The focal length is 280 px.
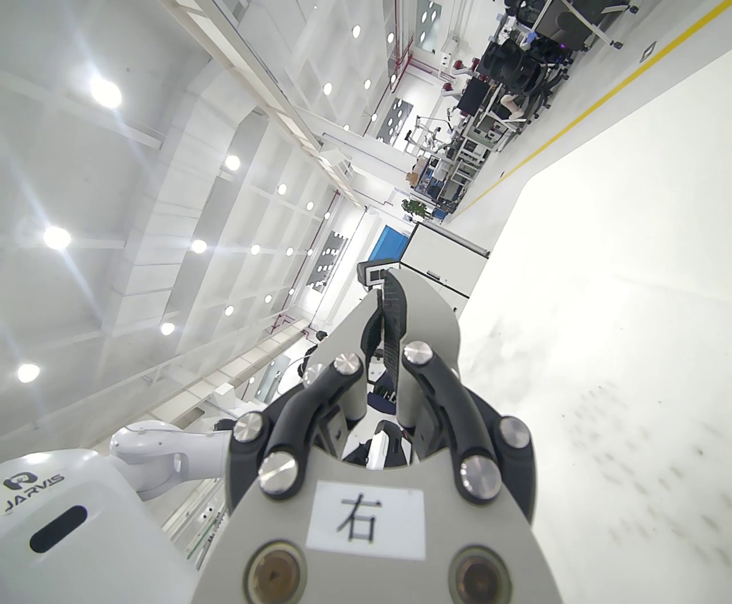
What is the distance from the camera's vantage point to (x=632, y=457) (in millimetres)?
166

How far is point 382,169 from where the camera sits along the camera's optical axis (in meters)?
5.391

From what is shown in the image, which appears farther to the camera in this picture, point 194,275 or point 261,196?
point 261,196

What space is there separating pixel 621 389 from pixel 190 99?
442.2 centimetres

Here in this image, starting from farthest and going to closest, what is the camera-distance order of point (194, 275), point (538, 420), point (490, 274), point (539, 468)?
1. point (194, 275)
2. point (490, 274)
3. point (538, 420)
4. point (539, 468)

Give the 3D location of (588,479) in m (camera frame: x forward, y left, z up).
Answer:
(0.188, -0.153, -0.140)

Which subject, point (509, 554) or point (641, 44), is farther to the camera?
point (641, 44)

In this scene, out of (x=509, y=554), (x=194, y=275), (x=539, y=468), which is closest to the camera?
(x=509, y=554)

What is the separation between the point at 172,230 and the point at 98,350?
6.124ft

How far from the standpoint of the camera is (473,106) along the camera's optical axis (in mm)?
4356

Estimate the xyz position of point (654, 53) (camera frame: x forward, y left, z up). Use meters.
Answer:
(1.573, -1.800, 1.527)

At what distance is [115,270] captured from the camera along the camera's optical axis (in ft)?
10.462

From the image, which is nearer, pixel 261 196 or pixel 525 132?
pixel 525 132

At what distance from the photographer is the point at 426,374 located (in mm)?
81

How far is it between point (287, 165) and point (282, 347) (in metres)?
4.191

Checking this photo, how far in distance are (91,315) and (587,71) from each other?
6325mm

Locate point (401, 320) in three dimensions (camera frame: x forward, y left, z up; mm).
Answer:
(102, -10, -12)

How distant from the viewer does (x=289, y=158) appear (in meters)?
5.183

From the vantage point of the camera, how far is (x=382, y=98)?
6601mm

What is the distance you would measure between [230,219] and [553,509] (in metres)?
5.185

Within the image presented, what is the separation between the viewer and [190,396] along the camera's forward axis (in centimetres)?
495.0

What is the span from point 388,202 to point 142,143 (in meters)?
4.948

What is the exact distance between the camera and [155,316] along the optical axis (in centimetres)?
386.5
